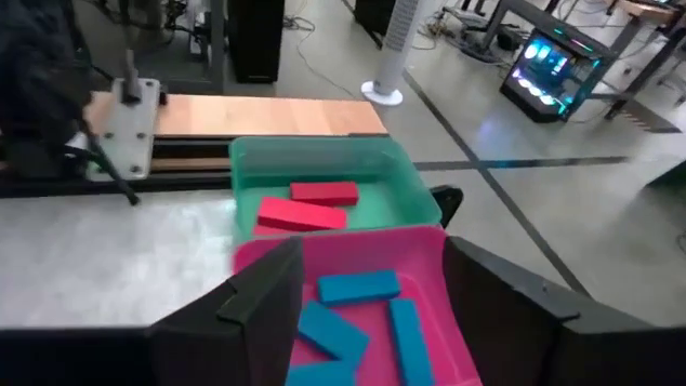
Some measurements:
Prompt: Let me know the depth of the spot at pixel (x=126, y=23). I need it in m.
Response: 2.05m

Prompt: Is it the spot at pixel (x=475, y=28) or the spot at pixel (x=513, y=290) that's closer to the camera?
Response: the spot at pixel (x=513, y=290)

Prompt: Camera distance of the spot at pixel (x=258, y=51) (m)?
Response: 1.93m

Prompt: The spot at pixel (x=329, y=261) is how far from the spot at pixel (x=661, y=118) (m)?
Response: 3.79m

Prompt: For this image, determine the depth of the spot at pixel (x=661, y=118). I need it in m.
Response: 2.93m

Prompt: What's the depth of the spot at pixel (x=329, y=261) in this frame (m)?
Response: 0.32m

